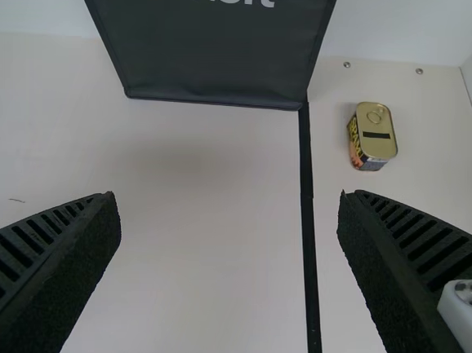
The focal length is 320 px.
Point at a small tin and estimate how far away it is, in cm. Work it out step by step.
Pixel: (370, 127)
Edges: (370, 103), (375, 170)
Size in pixels = sqrt((375 - 370)**2 + (170 - 103)**2) = 67 px
Physical size ~ 10.5 cm
Depth = focal length * physical size / size in pixels = 320 * 10.5 / 67 = 50.1 cm
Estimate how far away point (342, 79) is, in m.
0.576
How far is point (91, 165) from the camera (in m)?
0.469
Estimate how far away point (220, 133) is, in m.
0.509
